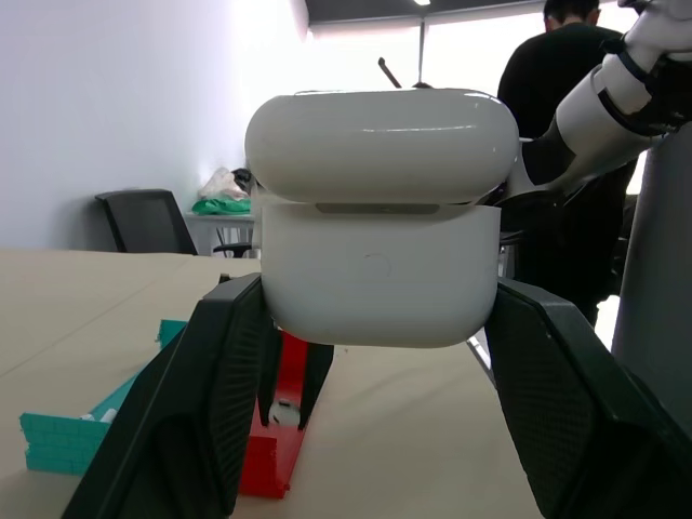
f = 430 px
From the glossy white case near (382, 216), how far is the surface at (381, 136)? Give it in millimetres.
Answer:
17 mm
Need depth of the glossy white case near (382, 216) from the camera. Give it in millimetres.
Answer:
84 mm
the surface at (418, 151) or the surface at (620, 67) nearer to camera
Answer:
The surface at (418, 151)
Checking: how far is the surface at (313, 323) from my camera right now? Give it in millimetres.
Answer:
87 mm
Calculate the distance from the surface at (413, 290) to the surface at (318, 208). Give it in millimetres.
Answer:
25 mm
